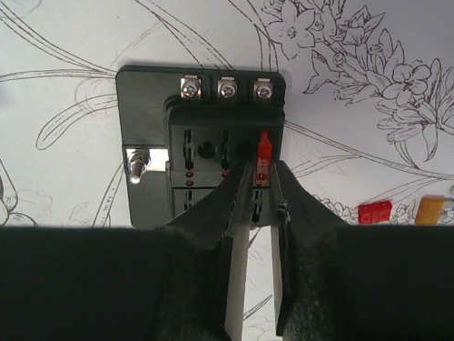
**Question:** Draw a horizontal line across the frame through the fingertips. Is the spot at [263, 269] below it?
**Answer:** Yes.

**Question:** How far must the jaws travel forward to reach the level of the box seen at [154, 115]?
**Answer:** 2.0 cm.

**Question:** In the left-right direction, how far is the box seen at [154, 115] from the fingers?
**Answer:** 4.2 cm left.

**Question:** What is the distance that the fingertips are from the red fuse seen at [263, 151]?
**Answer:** 0.9 cm.

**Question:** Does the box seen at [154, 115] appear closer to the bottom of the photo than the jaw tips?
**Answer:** No.

